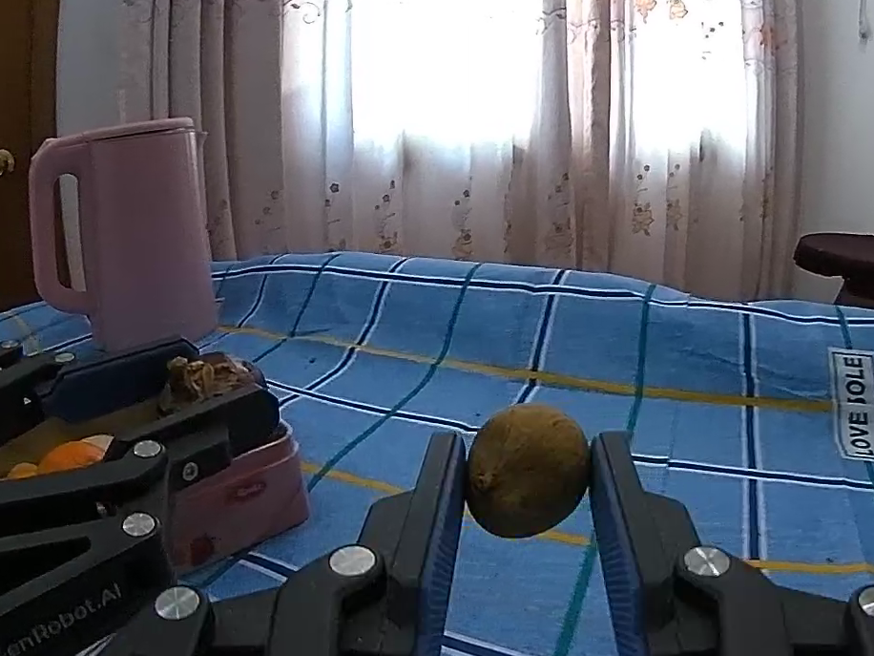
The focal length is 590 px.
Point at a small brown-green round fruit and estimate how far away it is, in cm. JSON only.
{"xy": [528, 469], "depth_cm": 10.9}
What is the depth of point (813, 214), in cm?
233.7
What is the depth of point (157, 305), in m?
0.47
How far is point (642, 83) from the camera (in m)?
1.68
